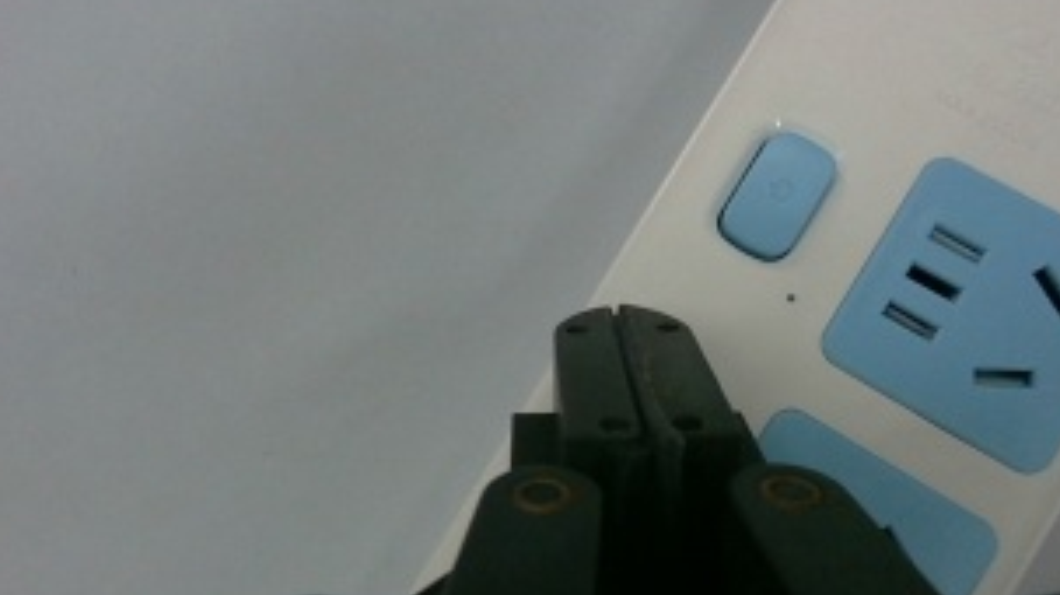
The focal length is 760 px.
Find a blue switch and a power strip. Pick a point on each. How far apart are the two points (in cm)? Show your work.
Blue switch: pixel (785, 183), depth: about 11.0 cm
Power strip: pixel (981, 152), depth: about 10.9 cm
Gap across the image: about 2.8 cm
Depth gap = 11.0 - 10.9 = 0.1 cm
Straight-line distance = sqrt(gap across the image^2 + depth gap^2) = sqrt(2.8^2 + 0.1^2) = 2.8 cm
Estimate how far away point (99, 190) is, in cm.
16.4
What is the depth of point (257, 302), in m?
0.155
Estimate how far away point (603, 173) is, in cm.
14.8
